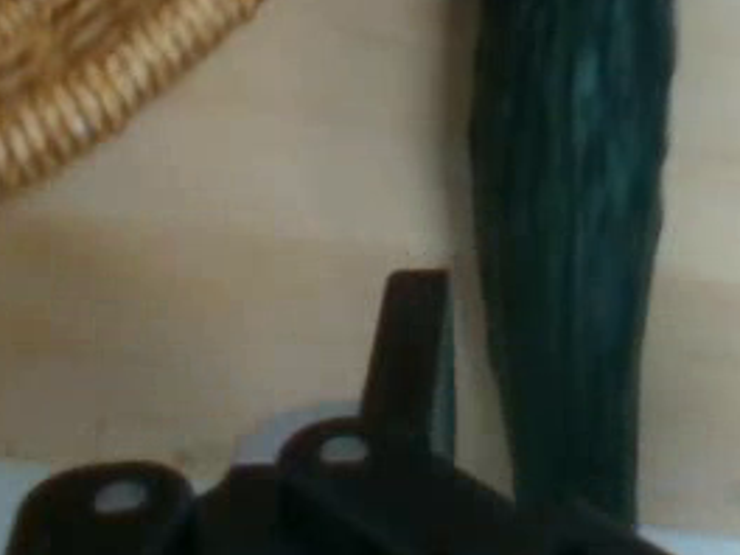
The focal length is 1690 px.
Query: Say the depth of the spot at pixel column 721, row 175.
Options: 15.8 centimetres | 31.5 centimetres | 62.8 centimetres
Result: 31.5 centimetres
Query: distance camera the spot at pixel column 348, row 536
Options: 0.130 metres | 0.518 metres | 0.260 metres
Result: 0.130 metres
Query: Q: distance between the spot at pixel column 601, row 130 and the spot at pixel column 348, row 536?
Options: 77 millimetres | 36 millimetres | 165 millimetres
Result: 165 millimetres
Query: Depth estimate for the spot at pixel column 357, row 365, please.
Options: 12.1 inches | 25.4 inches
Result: 12.1 inches
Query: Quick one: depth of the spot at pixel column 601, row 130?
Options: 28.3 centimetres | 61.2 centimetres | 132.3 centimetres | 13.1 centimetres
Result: 28.3 centimetres
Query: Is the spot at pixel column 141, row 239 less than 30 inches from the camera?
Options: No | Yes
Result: Yes
